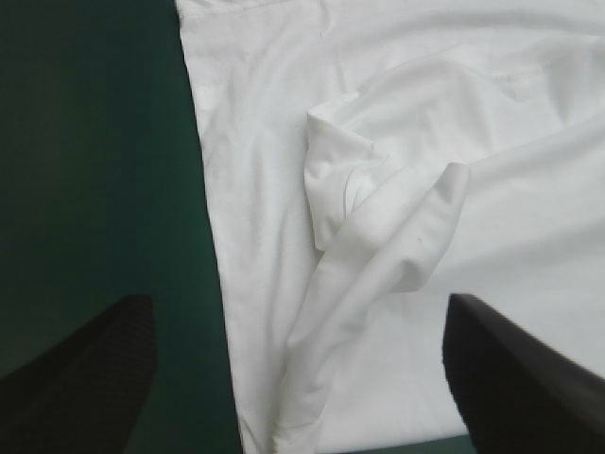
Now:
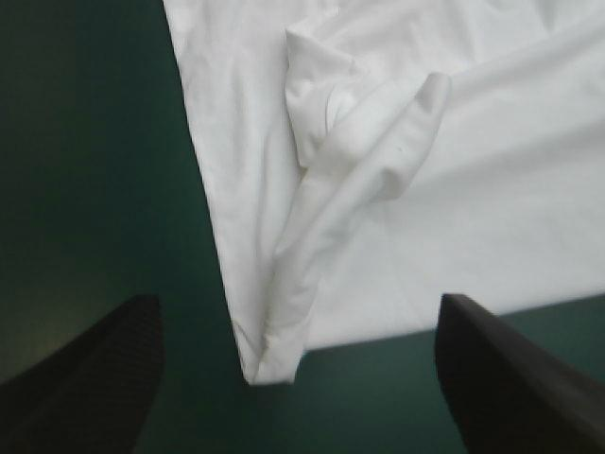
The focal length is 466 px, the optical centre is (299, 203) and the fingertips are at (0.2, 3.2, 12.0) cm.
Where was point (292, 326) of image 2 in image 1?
[303, 428]
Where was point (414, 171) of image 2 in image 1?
[434, 263]
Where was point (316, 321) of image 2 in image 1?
[328, 423]
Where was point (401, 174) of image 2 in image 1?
[421, 266]
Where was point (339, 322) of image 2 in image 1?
[353, 424]
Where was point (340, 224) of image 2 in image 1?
[357, 317]
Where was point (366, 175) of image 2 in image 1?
[385, 265]
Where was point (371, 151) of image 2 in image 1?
[391, 240]
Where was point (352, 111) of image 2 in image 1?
[371, 196]
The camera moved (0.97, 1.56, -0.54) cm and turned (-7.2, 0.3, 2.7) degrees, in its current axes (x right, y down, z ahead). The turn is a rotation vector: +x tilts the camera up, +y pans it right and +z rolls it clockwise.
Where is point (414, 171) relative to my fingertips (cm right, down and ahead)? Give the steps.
Match in image 1: (434, 263)
Lens distortion: small
Corrected for the turn = (434, 263) rotated by (7.2, -0.3, -2.7) degrees = (432, 198)
Parallax in y = 198 - 171 = 27 px
Pixels from centre = 198 - 203 = -5 px
Depth = (focal length · move down - pixels from centre · move ahead) / parallax = (466 · 1.56 - (-5) · (-0.54)) / 27 = (726.96 - 2.7) / 27 = 724.26 / 27 = 26.8 cm
Right of the camera = (x - centre x) · depth / focal length = (414 - 299) · 26.8 / 466 = 6.6 cm
Down from the camera = (y - centre y) · depth / focal length = (171 - 203) · 26.8 / 466 = -1.8 cm
Offset = (right, down, depth) - fingertips = (6.6, -1.8, 26.8) - (0.2, 3.2, 12.0) = (6.4, -5.0, 14.8) cm
Between the fingers? no
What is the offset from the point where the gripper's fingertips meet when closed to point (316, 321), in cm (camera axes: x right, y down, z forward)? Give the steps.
Match in image 1: (328, 423)
Lens distortion: small, but the shift is too small to rely on once the turn is undone
Estimated depth ≈ 28.7 cm
Right of the camera = (x - centre x) · depth / focal length = (316 - 299) · 28.7 / 466 = 1.0 cm
Down from the camera = (y - centre y) · depth / focal length = (321 - 203) · 28.7 / 466 = 7.3 cm
Offset = (right, down, depth) - fingertips = (1.0, 7.3, 28.7) - (0.2, 3.2, 12.0) = (0.8, 4.1, 16.7) cm
Between the fingers? no
